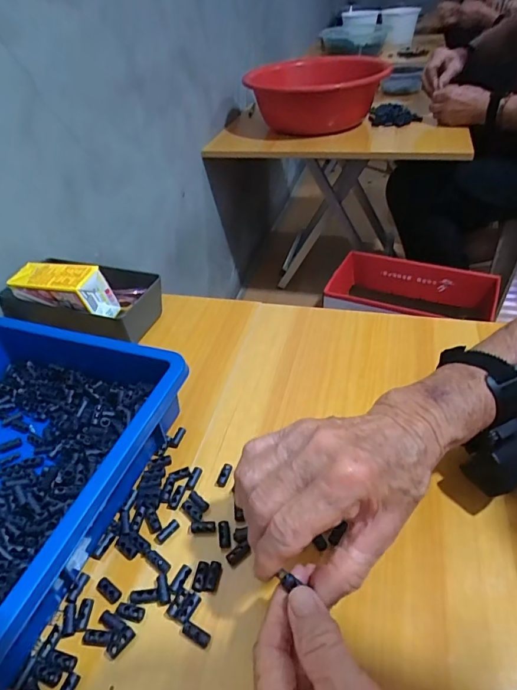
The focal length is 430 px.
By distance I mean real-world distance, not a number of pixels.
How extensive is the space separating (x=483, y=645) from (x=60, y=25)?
0.776m

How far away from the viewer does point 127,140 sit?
74.3cm

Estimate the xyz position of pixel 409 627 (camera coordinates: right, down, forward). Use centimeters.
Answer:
(9.6, 17.9, 27.3)

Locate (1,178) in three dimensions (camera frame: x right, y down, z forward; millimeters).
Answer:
(-305, -197, 511)

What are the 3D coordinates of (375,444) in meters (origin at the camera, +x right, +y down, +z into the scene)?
(0.068, 0.057, 0.248)

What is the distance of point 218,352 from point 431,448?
10.94 inches

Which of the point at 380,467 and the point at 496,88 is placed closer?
the point at 380,467

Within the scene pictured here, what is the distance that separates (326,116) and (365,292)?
1.485 ft

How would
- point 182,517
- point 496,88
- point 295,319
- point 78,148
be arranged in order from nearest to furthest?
1. point 182,517
2. point 295,319
3. point 78,148
4. point 496,88

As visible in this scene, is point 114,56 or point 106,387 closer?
point 106,387

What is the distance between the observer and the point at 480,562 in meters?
0.301

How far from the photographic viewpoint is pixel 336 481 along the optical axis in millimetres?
224

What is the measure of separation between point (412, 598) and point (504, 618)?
57 millimetres

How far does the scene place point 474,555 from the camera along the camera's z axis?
30.5 cm

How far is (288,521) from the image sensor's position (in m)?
0.227

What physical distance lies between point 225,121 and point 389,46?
2.980 feet

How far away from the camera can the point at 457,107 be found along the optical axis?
3.053 feet

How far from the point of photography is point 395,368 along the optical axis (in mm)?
442

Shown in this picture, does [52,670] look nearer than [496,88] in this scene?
Yes

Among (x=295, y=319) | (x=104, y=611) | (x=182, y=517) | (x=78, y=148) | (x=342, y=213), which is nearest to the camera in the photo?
(x=104, y=611)

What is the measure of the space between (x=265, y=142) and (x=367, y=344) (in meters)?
0.706

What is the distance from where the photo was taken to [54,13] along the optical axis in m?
0.547

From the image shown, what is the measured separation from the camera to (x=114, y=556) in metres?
0.323
